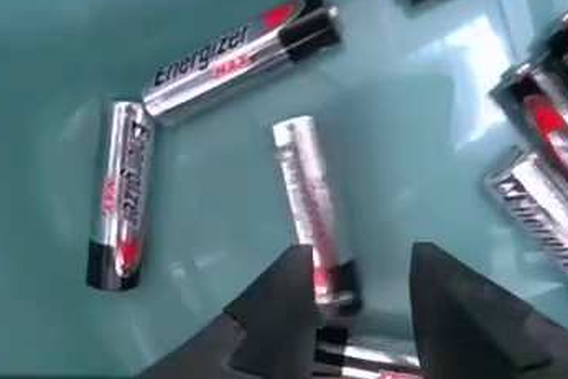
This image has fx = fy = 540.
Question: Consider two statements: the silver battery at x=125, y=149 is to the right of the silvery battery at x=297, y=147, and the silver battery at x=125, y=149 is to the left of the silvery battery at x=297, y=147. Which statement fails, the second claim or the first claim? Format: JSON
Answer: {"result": "the first claim"}

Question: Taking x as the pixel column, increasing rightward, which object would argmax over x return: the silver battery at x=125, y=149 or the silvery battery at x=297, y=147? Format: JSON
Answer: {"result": "the silvery battery"}

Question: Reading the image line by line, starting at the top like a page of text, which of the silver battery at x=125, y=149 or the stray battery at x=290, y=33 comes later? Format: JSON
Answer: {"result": "the silver battery"}

